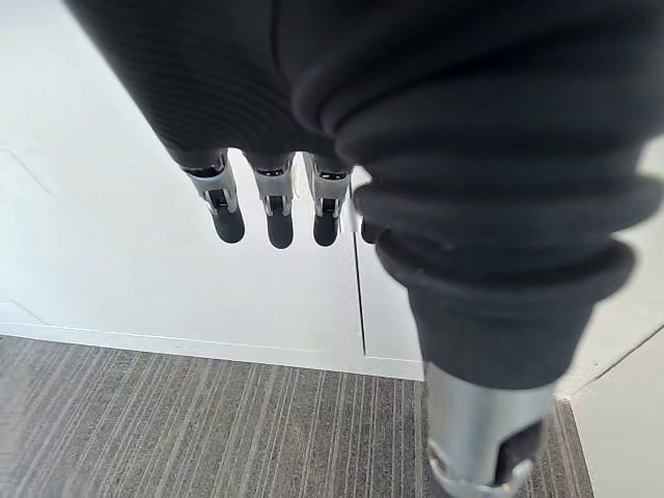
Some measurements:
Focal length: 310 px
The distance between the lens and point [641, 304] is 30.9 centimeters.
The distance between the lens and point [56, 471] is 57.3 centimeters.
The distance between the lens and point [645, 274] is 27.5 centimeters.
The distance between the lens and point [474, 466] is 8.9 centimeters.
The distance between the lens and point [256, 167] is 12.2 centimeters.
